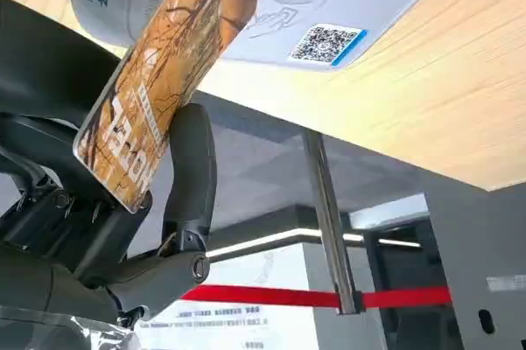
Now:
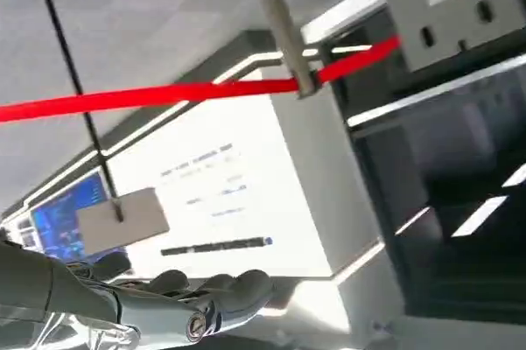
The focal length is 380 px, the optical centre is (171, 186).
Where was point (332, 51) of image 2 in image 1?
[378, 241]
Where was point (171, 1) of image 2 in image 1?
[232, 169]
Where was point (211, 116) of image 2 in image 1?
[242, 274]
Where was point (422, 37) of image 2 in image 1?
[480, 319]
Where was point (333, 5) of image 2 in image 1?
[385, 202]
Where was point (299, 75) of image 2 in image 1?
[342, 292]
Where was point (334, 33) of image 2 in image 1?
[385, 226]
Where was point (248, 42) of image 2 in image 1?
[295, 215]
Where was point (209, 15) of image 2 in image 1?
[265, 185]
